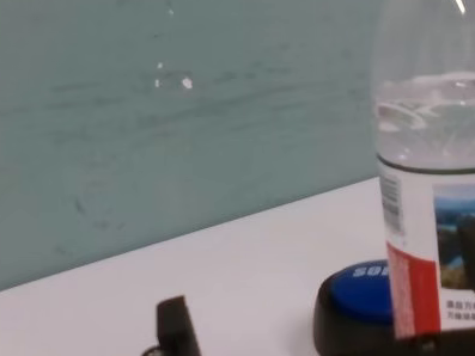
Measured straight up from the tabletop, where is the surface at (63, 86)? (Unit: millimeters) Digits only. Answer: 139
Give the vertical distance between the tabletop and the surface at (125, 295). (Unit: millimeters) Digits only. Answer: 0
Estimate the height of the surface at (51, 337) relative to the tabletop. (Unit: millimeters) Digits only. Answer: 0
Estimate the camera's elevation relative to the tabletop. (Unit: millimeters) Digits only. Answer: 216
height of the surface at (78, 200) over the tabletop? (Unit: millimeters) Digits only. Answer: 50
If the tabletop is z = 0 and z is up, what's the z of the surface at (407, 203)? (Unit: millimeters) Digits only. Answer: 115
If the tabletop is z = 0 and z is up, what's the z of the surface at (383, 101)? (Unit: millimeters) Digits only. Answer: 153
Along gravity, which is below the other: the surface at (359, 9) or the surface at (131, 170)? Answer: surface at (131, 170)
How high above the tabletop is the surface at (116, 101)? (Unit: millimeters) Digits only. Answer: 119
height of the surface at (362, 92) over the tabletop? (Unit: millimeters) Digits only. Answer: 80
